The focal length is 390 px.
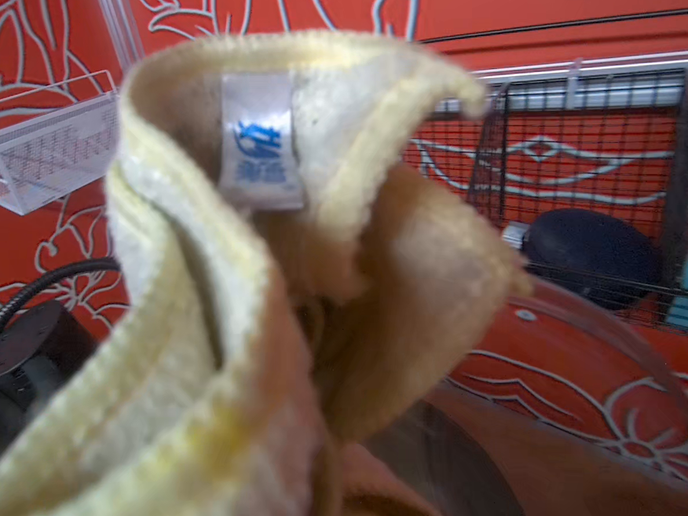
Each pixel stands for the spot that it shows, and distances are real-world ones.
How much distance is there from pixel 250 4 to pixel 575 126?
1.273 feet

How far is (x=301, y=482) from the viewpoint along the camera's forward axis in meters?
0.06

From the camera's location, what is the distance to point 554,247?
1.105ft

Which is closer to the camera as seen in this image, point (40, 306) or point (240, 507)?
point (240, 507)

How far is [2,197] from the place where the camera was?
458 millimetres

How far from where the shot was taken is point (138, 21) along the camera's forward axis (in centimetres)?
59.3

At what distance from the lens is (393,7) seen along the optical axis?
405mm

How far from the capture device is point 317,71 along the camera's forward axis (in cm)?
8.8

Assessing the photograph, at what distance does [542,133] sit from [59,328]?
0.44 meters

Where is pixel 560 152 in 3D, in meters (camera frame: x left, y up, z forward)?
(-0.196, 0.094, 0.414)

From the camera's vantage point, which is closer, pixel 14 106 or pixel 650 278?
pixel 650 278

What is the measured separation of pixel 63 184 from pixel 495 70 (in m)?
0.52

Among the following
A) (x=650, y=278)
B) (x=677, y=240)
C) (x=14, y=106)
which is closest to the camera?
(x=677, y=240)

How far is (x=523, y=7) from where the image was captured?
1.185 ft

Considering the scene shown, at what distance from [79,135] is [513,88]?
0.51 meters

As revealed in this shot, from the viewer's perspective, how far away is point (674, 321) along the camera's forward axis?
29.9 centimetres

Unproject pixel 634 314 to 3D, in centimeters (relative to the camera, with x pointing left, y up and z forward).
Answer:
(-18.8, -3.3, 31.5)

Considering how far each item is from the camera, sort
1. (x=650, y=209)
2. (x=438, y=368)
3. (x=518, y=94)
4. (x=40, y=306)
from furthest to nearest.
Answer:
(x=650, y=209), (x=518, y=94), (x=40, y=306), (x=438, y=368)

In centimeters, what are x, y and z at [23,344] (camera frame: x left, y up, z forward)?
(19.2, -5.0, 20.2)

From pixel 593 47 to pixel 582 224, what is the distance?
0.448ft

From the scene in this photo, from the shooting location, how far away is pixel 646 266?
12.43 inches

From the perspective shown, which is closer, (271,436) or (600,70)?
(271,436)

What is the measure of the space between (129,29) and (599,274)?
719 mm
